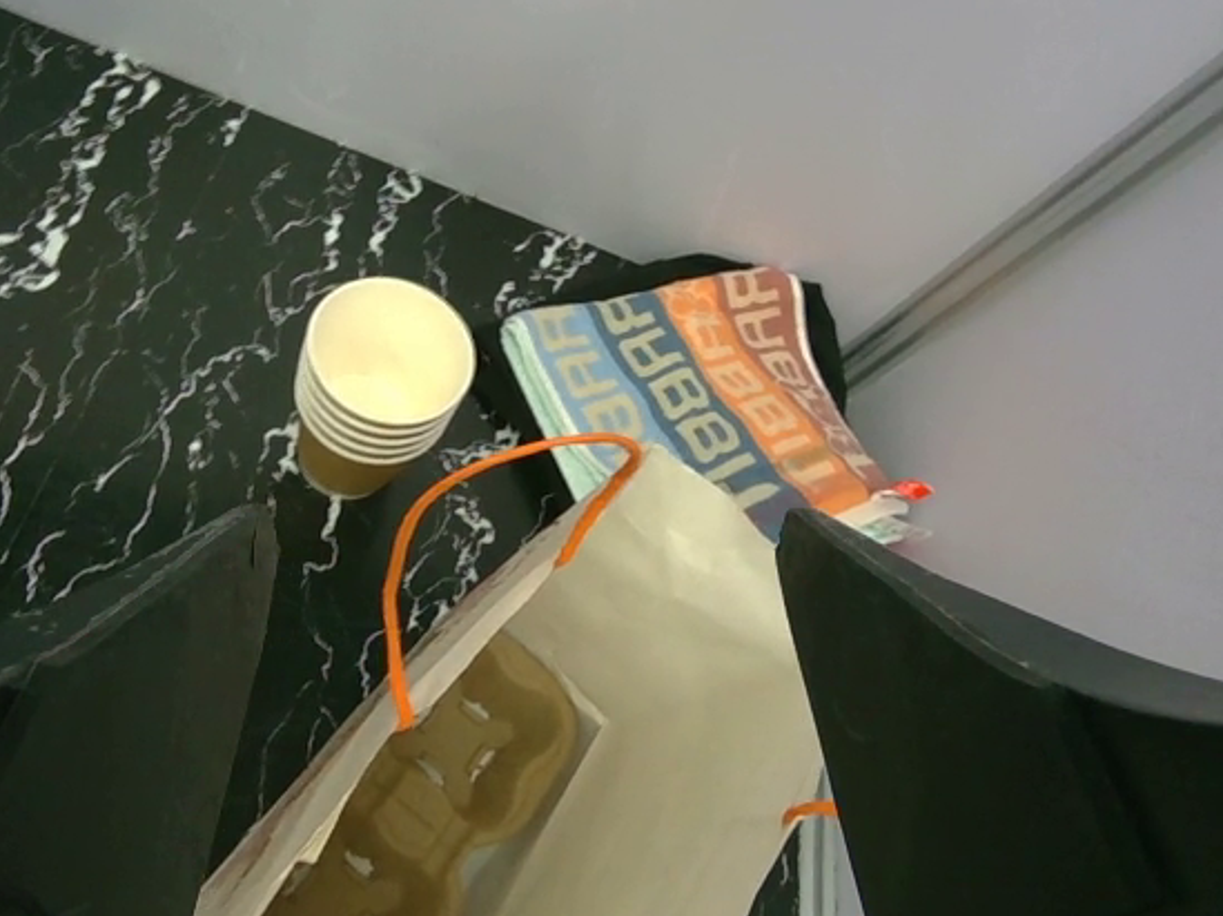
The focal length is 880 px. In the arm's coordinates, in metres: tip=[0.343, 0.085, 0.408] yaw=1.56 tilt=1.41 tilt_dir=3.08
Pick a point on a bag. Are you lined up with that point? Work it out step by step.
Bag: at (642, 607)
Where the gripper would land if lowered straight down: (284, 797)
Error right in the image ≈ 0.130 m
Error up in the image ≈ 0.064 m
Image right, in the arm's axes = (cos(yaw), sin(yaw)) = (cos(1.56), sin(1.56)) = (0.011, 1.000)
Image up, in the arm's axes = (-sin(yaw), cos(yaw)) = (-1.000, 0.011)
Move = error right × image right + error up × image up = 0.130 × (0.011, 1.000) + 0.064 × (-1.000, 0.011) = (-0.063, 0.131) m
Goal = tip + move = (0.343, 0.085) + (-0.063, 0.131) = (0.280, 0.216) m
Distance to move = √((-0.063)² + 0.131²) = 0.145 m
Lined up (within 0.02 m)? 0.145 ≥ 0.02, so no
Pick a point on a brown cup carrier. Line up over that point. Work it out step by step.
Brown cup carrier: at (453, 785)
Where the gripper would land if lowered straight down: (284, 797)
Error right in the image ≈ 0.086 m
Error up in the image ≈ 0.006 m
Image right, in the arm's axes = (cos(yaw), sin(yaw)) = (cos(1.56), sin(1.56)) = (0.011, 1.000)
Image up, in the arm's axes = (-sin(yaw), cos(yaw)) = (-1.000, 0.011)
Move = error right × image right + error up × image up = 0.086 × (0.011, 1.000) + 0.006 × (-1.000, 0.011) = (-0.005, 0.086) m
Goal = tip + move = (0.343, 0.085) + (-0.005, 0.086) = (0.338, 0.171) m
Distance to move = √((-0.005)² + 0.086²) = 0.086 m
Lined up to begin with (within 0.02 m)? 0.086 ≥ 0.02, so no
